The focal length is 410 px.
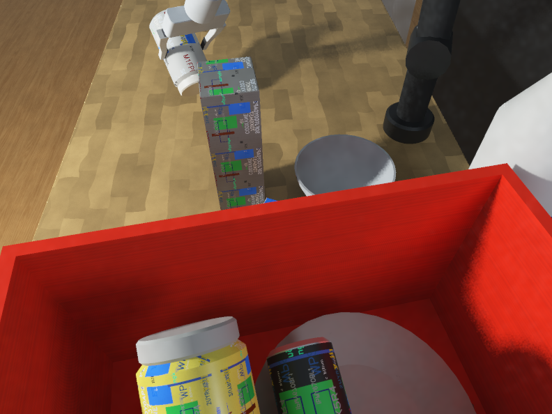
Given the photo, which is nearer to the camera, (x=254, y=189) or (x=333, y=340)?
(x=333, y=340)

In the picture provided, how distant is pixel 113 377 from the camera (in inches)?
17.61

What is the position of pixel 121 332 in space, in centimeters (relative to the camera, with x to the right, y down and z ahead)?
(-15.4, 12.6, 40.9)

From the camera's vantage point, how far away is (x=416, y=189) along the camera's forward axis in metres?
0.33

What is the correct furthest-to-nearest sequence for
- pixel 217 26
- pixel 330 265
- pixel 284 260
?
pixel 217 26 → pixel 330 265 → pixel 284 260

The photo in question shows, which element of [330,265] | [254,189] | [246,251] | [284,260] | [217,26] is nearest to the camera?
[246,251]

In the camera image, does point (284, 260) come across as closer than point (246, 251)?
No

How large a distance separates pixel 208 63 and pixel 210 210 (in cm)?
21.4

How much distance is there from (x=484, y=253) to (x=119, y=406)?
39.5 centimetres

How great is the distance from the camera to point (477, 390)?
42.8 centimetres

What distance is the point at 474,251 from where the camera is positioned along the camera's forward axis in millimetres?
392

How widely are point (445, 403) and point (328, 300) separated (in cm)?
14.5

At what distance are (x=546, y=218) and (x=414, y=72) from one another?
13.83 inches

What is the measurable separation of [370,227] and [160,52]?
1.696 feet

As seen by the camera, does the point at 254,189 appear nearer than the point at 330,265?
No

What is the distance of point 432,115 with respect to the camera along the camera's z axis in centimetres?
67.9

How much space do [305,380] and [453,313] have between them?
23.7cm

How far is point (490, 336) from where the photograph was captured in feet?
1.28

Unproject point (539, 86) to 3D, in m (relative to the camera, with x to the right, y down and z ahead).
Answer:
(0.212, -0.097, 0.330)

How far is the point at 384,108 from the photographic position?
0.75 meters

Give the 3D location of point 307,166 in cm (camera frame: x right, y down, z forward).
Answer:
(4.8, -6.1, 61.9)

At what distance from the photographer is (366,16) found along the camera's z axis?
97.6 cm

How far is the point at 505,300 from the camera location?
35.8cm
